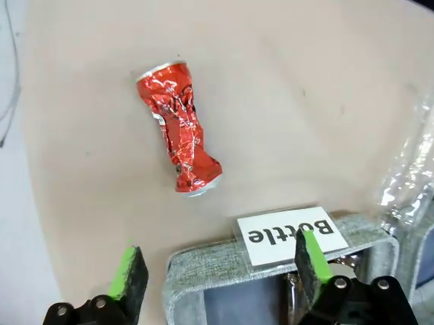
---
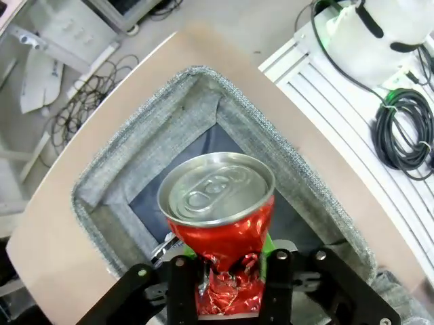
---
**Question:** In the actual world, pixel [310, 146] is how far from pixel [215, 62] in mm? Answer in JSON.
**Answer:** {"value_mm": 165}

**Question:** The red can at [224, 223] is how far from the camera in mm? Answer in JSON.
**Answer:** {"value_mm": 98}

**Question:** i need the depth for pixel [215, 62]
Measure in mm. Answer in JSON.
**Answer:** {"value_mm": 309}

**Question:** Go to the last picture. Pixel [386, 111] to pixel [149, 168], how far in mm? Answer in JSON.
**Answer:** {"value_mm": 406}

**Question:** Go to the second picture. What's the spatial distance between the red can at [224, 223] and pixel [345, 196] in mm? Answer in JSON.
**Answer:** {"value_mm": 237}

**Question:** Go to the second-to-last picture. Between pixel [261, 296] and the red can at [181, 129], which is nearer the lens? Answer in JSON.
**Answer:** {"value": "red can at [181, 129]"}

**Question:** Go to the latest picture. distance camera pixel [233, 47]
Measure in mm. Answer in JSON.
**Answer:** {"value_mm": 307}

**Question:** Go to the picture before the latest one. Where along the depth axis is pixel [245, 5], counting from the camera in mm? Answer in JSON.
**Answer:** {"value_mm": 272}

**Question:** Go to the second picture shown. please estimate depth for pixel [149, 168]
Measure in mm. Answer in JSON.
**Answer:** {"value_mm": 301}

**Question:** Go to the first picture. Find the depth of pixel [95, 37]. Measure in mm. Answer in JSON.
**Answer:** {"value_mm": 249}

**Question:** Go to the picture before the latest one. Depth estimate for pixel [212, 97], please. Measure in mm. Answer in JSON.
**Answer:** {"value_mm": 286}

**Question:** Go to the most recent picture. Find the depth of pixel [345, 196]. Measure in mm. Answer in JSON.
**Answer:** {"value_mm": 276}

